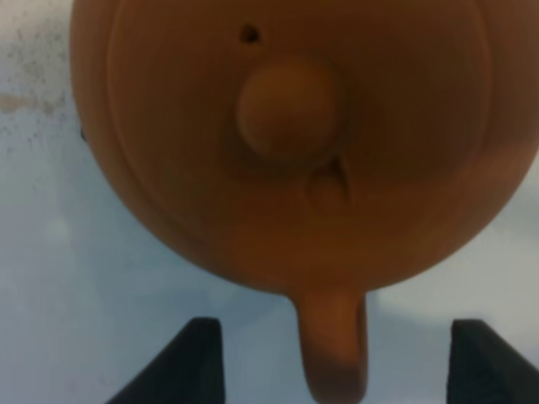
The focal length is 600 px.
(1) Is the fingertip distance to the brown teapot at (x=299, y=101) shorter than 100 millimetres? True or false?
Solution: True.
